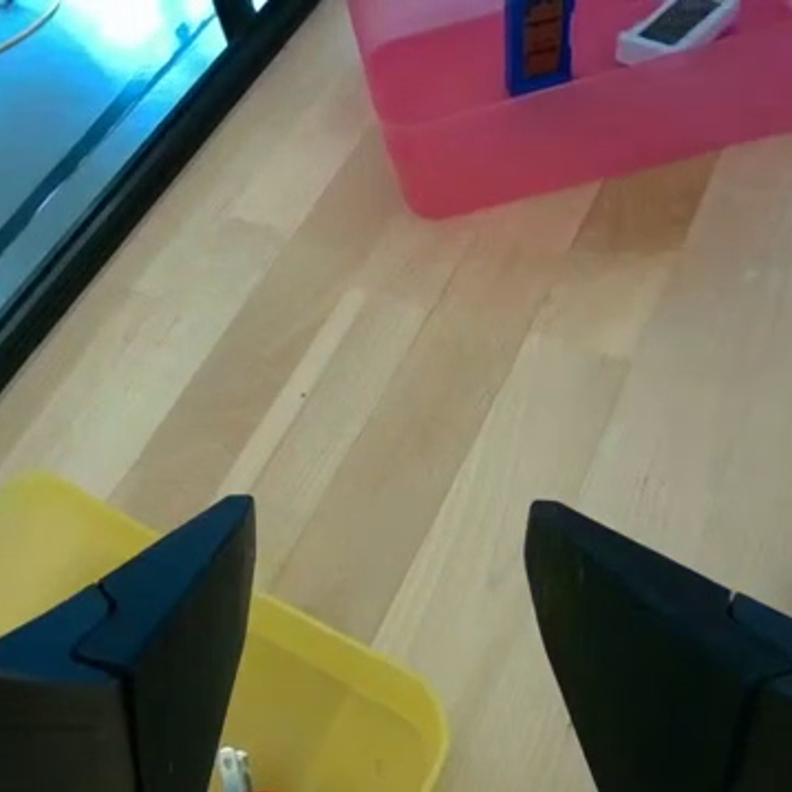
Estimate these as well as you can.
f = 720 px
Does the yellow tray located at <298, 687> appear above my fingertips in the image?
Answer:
no
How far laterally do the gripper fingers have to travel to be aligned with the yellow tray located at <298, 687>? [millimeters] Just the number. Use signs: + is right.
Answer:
-19
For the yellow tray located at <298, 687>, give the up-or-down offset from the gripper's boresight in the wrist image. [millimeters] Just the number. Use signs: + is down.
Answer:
137
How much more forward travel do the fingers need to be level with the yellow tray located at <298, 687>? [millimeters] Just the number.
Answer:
120
